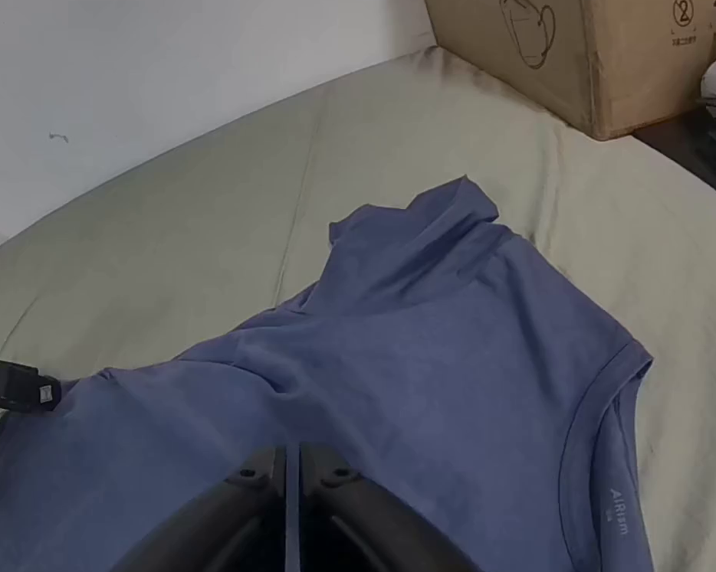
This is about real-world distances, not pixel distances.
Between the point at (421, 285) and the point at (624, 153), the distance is 300 mm.
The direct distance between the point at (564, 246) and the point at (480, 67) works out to 517 mm.
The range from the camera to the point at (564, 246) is 358 mm.
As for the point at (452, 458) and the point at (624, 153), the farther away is the point at (624, 153).
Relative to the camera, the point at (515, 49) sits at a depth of 568 mm.
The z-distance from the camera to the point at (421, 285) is 357 mm.
